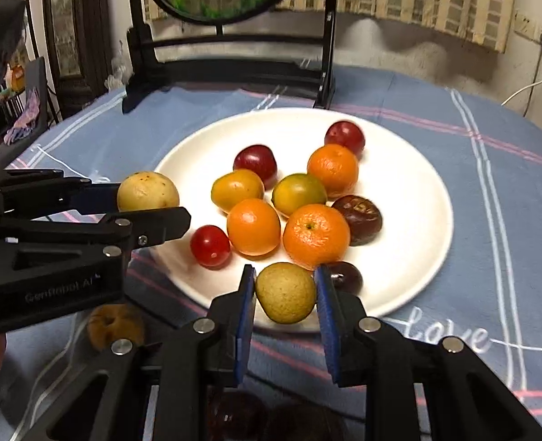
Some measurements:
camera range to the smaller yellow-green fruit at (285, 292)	4.6 inches
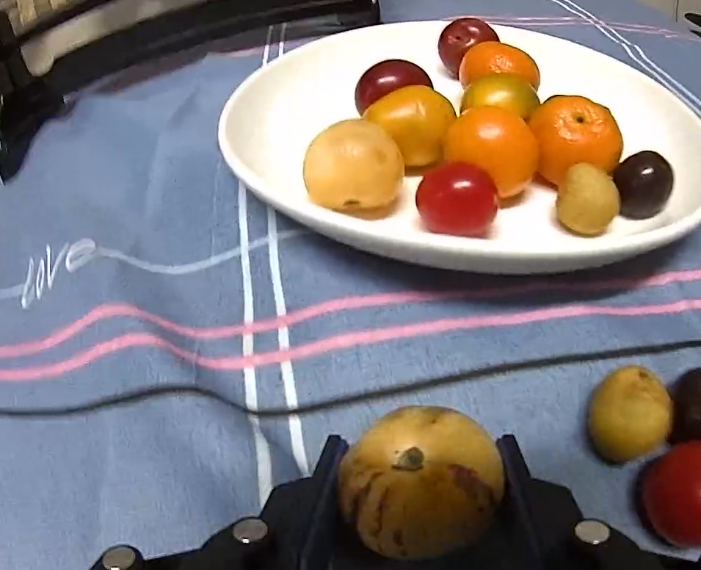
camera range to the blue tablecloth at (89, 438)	5.3 inches
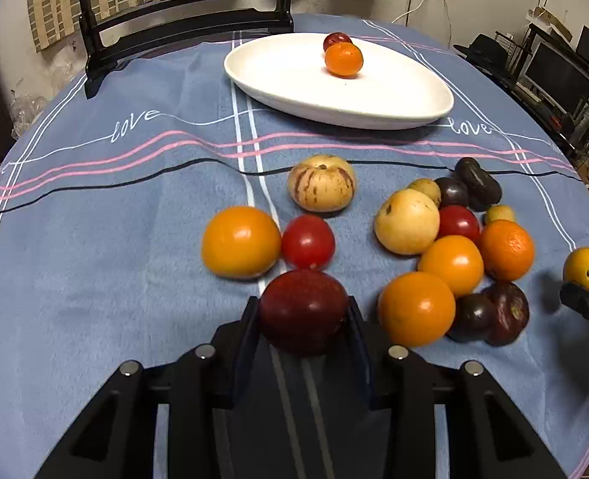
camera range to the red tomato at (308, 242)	5.0 inches
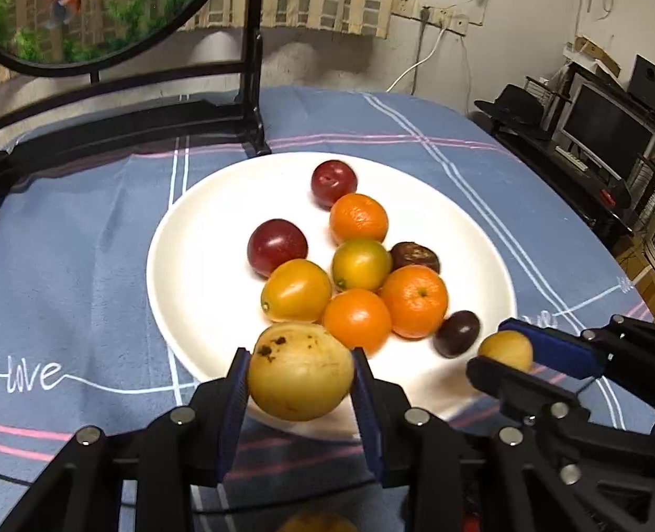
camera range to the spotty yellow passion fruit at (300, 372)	3.7 inches
